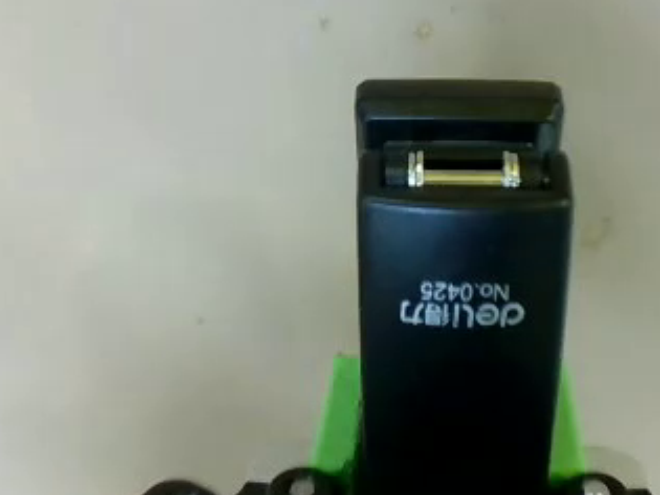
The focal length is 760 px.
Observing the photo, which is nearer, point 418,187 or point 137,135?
point 418,187

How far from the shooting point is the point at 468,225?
3.57 inches

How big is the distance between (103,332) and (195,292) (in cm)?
3.4

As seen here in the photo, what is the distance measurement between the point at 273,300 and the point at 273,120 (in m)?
0.048

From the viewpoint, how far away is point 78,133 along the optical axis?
18.7 centimetres

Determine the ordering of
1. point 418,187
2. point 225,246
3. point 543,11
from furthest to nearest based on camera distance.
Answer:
point 225,246 → point 543,11 → point 418,187

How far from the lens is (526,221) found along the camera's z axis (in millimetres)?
90

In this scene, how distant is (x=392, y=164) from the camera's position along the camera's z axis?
0.316 ft

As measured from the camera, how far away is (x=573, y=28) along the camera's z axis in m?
0.161

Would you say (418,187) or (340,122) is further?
(340,122)

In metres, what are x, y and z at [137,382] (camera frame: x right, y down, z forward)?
(-0.057, 0.040, 0.218)

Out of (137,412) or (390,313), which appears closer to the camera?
(390,313)

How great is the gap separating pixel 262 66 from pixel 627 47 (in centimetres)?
8.5

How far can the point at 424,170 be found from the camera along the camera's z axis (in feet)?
0.314

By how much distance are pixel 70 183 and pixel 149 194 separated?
2.3cm

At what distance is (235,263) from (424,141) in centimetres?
10.5

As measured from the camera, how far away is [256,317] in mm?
202

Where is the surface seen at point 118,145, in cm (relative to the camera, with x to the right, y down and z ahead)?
(-5.3, -2.5, 18.6)

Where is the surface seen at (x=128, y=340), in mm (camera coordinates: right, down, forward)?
(-57, 27, 212)

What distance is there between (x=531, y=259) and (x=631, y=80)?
3.73 inches

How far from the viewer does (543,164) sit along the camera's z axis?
0.096 m

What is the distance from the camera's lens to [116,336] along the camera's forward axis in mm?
212

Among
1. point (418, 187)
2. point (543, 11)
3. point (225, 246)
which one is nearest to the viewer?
point (418, 187)
